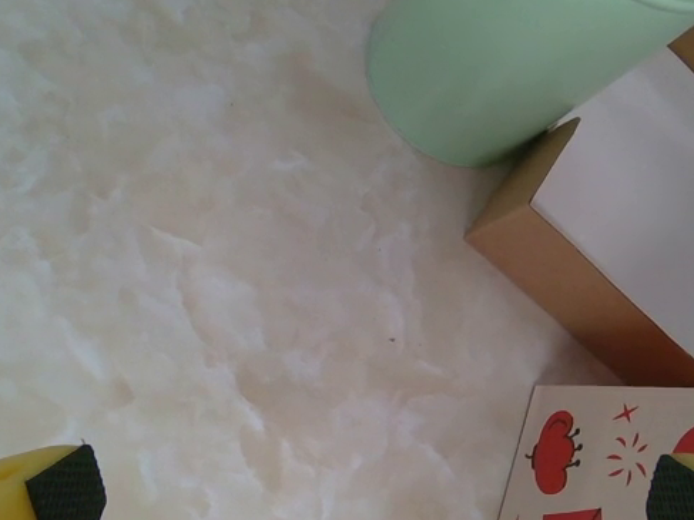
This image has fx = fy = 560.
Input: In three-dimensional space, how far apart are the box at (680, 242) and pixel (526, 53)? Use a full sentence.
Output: The distance from the box at (680, 242) to pixel (526, 53) is 18.2 cm.
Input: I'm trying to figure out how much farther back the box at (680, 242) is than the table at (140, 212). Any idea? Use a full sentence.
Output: The difference in camera distance, the box at (680, 242) minus the table at (140, 212), is 7.6 cm.
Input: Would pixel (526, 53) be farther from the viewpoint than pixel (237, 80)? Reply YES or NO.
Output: NO
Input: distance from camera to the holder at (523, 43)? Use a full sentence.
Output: The depth of the holder at (523, 43) is 20.6 cm.
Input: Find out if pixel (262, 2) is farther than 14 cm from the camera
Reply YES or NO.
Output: YES
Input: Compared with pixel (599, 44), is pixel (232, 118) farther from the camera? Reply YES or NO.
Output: YES
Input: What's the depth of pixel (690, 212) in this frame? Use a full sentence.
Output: In camera coordinates, pixel (690, 212) has a depth of 32.8 cm.
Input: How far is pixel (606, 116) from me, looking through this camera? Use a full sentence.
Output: The camera is separated from pixel (606, 116) by 32.3 cm.
